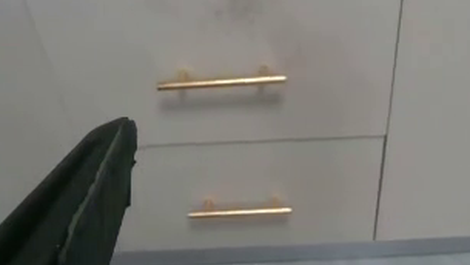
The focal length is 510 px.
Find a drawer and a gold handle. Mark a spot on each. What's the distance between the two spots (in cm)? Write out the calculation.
Drawer: pixel (305, 25), depth: about 56.5 cm
Gold handle: pixel (182, 83), depth: about 59.7 cm
Gap in the image plane: about 15.8 cm
Depth gap = 59.7 - 56.5 = 3.2 cm
Total distance = sqrt(gap in the image plane^2 + depth gap^2) = sqrt(15.8^2 + 3.2^2) = 16.1 cm
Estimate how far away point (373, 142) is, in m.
0.686
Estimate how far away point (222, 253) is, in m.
0.890
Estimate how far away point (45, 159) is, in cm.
68.9
